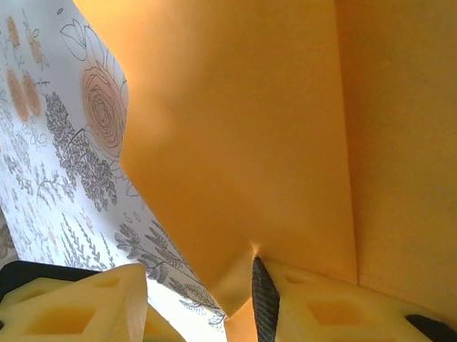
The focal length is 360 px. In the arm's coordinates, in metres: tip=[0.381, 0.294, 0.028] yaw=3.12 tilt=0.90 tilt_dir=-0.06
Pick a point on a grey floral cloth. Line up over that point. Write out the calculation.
Grey floral cloth: at (44, 88)
Spot straight below the gripper: (238, 256)
Offset right in the image ~ -0.155 m
Offset up in the image ~ 0.020 m
Image right, in the arm's axes = (cos(yaw), sin(yaw)) = (cos(3.12), sin(3.12)) = (-1.000, 0.022)
Image up, in the arm's axes = (-sin(yaw), cos(yaw)) = (-0.022, -1.000)
Move = offset right * image right + offset up * image up = -0.155 * (-1.000, 0.022) + 0.020 * (-0.022, -1.000) = (0.155, -0.023) m
New position = tip + move = (0.381, 0.294) + (0.155, -0.023) = (0.536, 0.271) m
Distance to move = sqrt(0.155**2 + (-0.023)**2) = 0.157 m
Lined up before moving (within 0.02 m)? 0.157 >= 0.02, so no
